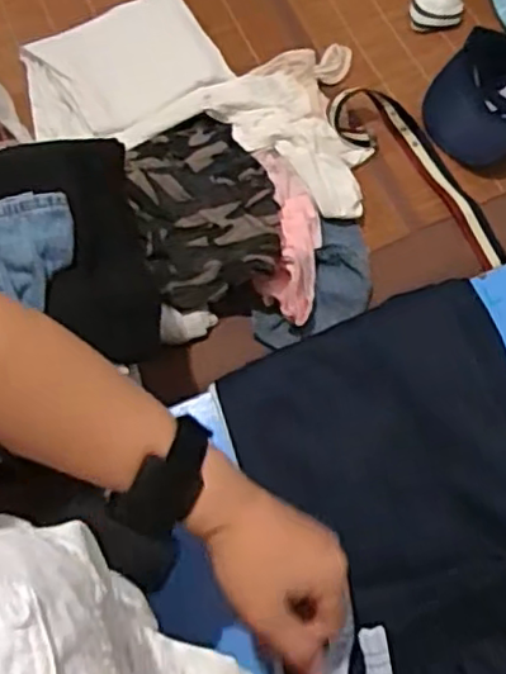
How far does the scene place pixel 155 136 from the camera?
1075 millimetres

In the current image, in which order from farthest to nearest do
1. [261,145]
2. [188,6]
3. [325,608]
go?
[188,6] > [261,145] > [325,608]

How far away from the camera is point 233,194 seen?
1.001m

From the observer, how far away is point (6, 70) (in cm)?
119.6

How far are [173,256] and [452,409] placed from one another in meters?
0.488

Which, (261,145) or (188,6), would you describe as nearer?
(261,145)

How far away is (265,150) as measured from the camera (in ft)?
3.389

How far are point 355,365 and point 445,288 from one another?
0.102m

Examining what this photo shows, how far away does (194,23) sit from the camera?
1.139 meters

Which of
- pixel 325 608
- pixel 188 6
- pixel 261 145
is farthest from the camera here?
pixel 188 6

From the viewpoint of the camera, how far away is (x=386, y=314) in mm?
643

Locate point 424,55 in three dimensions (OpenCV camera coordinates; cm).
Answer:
(26.5, -43.8, 113.0)

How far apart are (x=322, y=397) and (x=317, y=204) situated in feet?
1.517

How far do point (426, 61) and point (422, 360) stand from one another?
67.2 cm

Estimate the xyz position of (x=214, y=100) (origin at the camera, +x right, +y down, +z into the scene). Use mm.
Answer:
(-52, -338, 1062)

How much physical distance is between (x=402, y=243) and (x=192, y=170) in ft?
1.004

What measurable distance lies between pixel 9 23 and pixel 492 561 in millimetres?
1097

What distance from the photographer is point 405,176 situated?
42.58 inches

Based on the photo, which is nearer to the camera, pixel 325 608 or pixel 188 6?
pixel 325 608

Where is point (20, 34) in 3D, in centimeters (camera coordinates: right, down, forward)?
(-37.5, -49.6, 122.4)

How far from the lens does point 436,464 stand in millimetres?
598

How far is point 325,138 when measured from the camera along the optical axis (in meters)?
1.074
